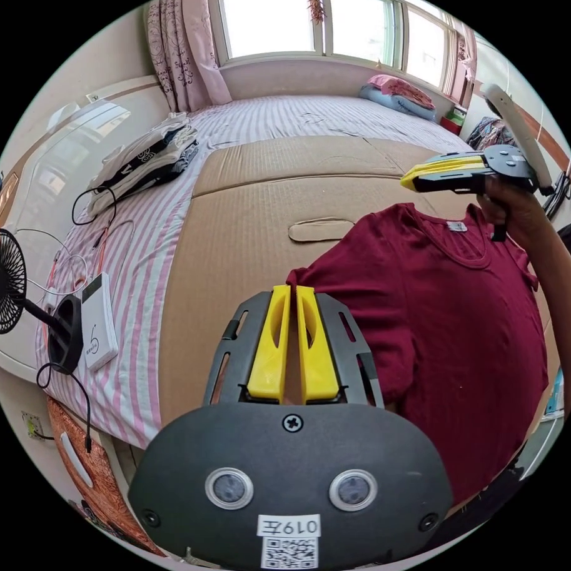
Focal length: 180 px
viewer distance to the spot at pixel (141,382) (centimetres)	22.0
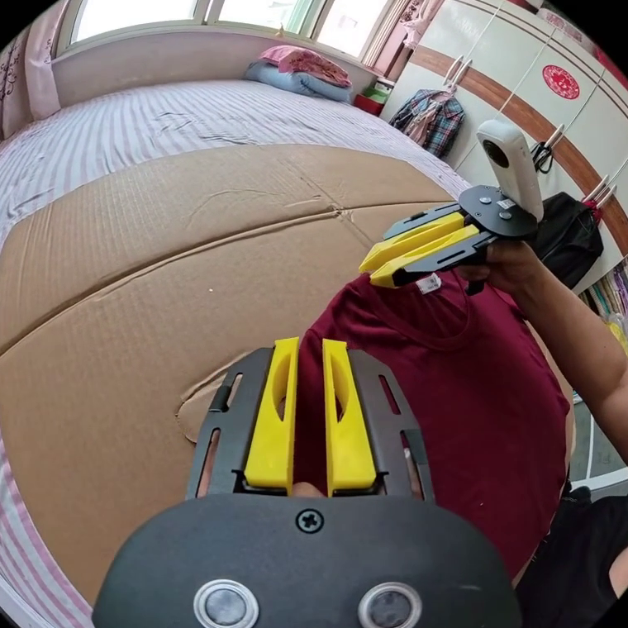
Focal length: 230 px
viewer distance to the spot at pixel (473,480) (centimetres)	21.7
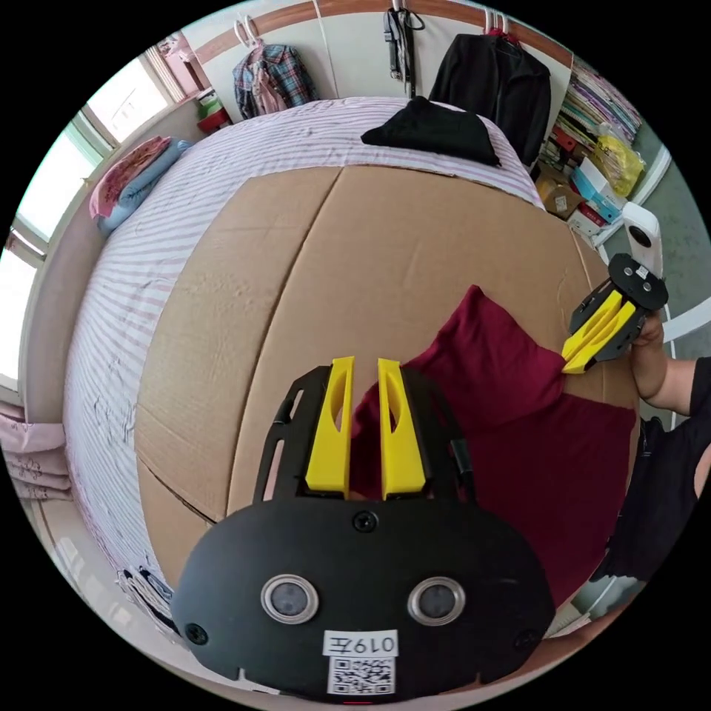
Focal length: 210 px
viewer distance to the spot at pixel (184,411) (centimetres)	30.6
